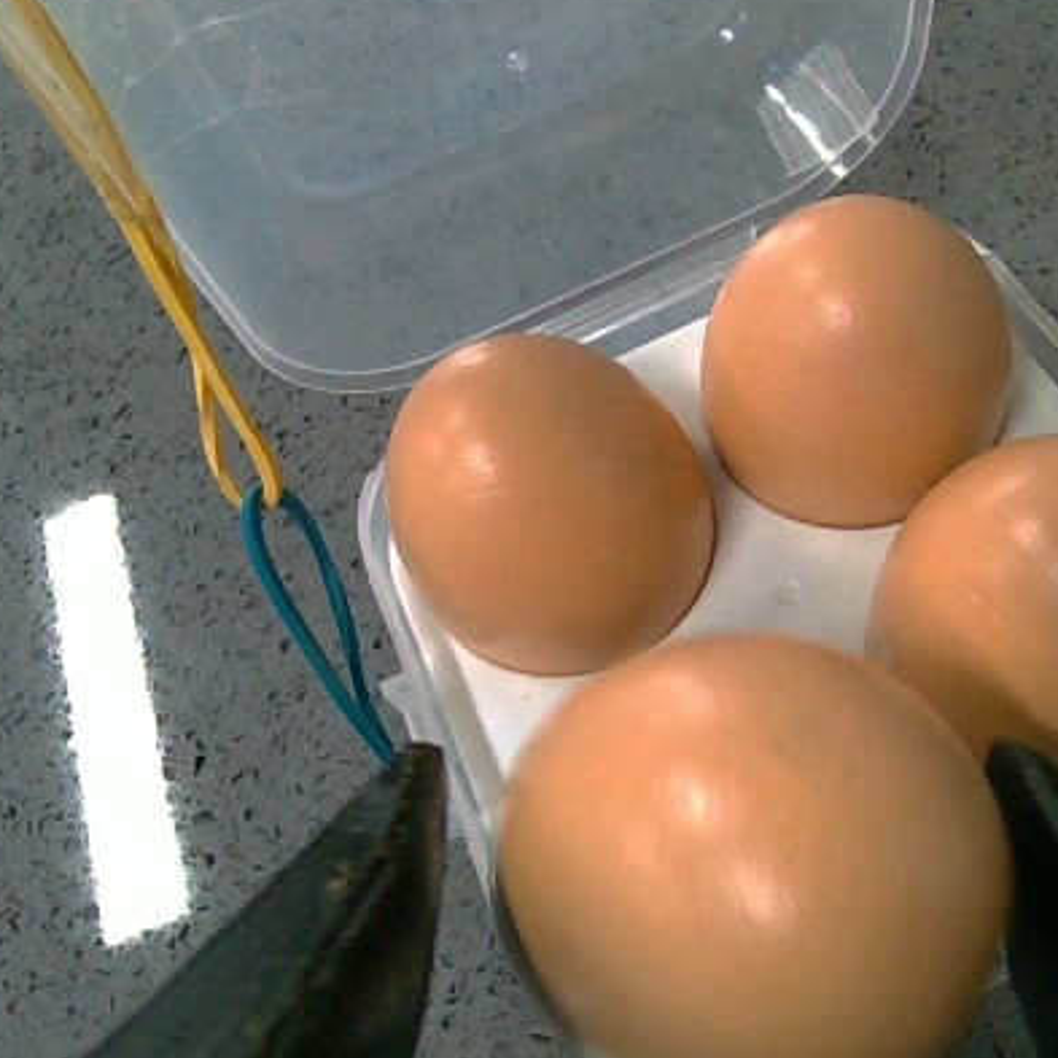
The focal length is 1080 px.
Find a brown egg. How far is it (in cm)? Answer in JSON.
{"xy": [757, 870], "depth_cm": 7.6}
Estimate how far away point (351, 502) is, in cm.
20.0
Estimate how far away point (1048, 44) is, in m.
0.23
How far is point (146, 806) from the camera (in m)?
0.18
